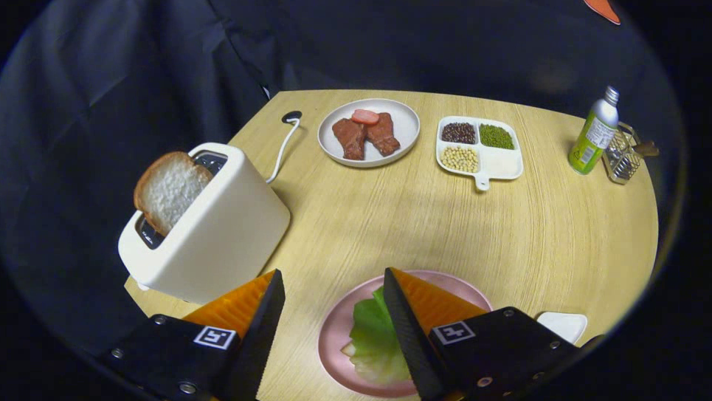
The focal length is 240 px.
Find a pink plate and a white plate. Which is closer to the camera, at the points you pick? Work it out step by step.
Pink plate: at (336, 326), depth ≈ 23.0 cm
White plate: at (405, 120), depth ≈ 47.4 cm
Compare the depths: 23.0 < 47.4
Answer: pink plate
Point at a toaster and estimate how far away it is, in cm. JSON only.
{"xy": [195, 262], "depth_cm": 21.4}
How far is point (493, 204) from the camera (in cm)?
30.6
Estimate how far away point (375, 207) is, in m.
0.36
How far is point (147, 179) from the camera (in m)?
0.20
